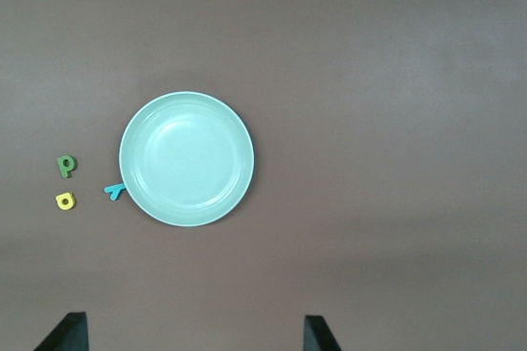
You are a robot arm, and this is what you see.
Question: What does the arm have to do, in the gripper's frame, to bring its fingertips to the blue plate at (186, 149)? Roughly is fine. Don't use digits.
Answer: Left by four centimetres, up by seven centimetres and forward by forty-one centimetres.

